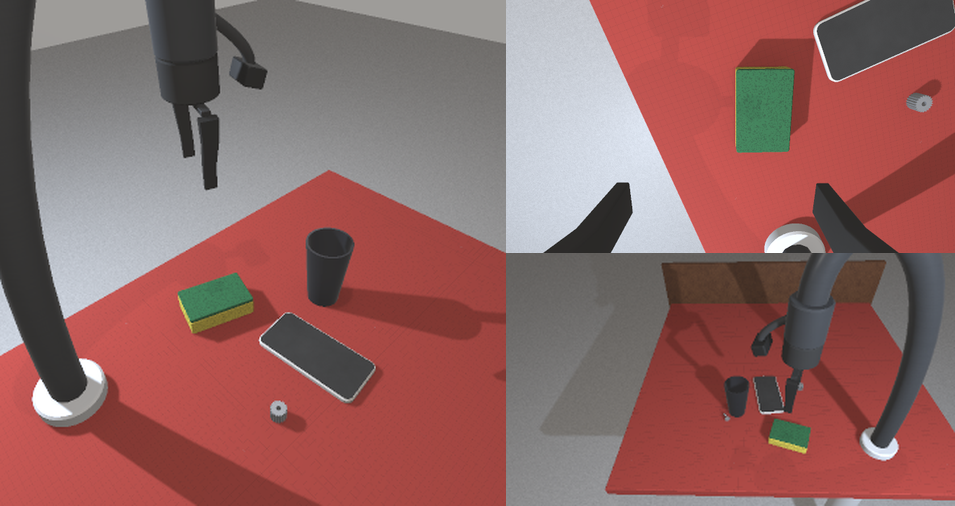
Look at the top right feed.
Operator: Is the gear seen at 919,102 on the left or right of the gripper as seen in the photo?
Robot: Hmm, right.
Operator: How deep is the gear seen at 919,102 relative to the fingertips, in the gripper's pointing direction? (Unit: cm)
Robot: 20.4cm more.
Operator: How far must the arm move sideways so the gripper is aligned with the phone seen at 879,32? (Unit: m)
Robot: 0.182m to the right, more or less.
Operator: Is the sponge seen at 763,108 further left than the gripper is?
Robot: no
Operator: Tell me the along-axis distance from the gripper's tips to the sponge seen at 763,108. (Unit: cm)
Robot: About 18.9cm along the axis.
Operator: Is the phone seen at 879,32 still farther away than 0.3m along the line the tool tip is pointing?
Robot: no
